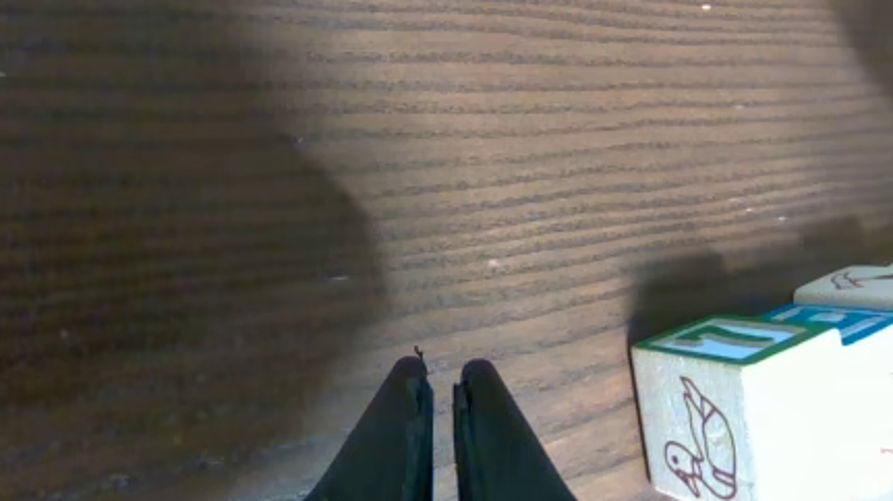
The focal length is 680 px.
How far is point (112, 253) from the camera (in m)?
0.10
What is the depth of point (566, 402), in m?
0.13
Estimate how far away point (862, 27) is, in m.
0.21
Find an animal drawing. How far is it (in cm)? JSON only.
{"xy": [703, 464], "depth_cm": 13.0}
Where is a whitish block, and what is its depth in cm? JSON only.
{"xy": [755, 446], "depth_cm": 12.0}
